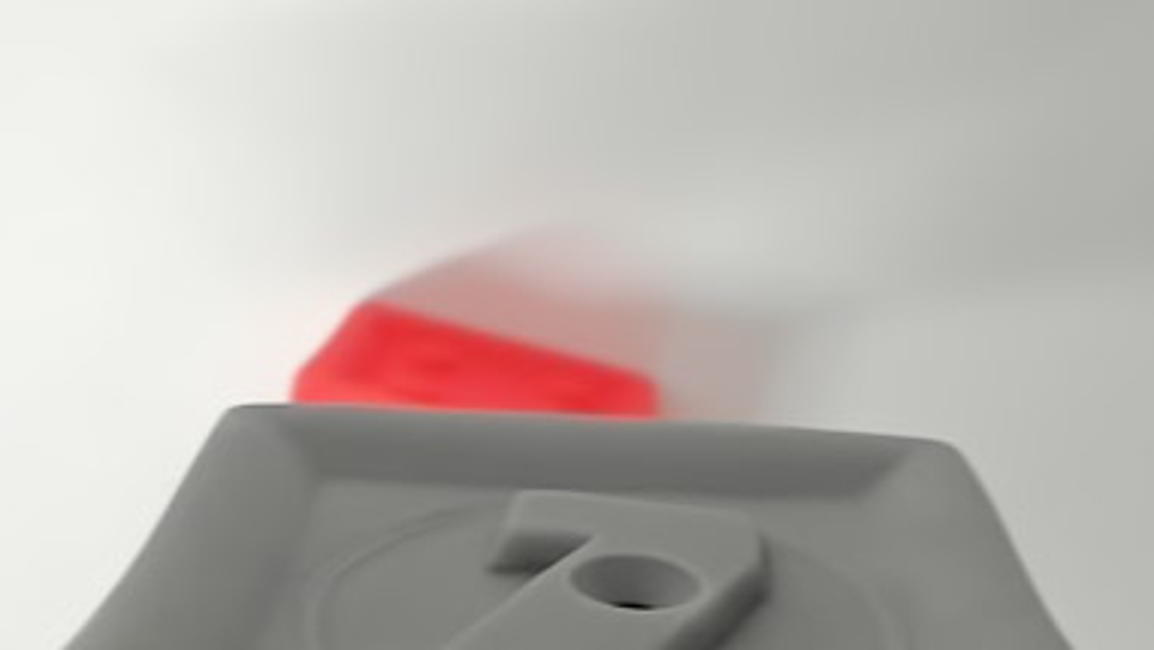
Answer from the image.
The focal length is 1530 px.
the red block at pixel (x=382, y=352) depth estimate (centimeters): 24.0
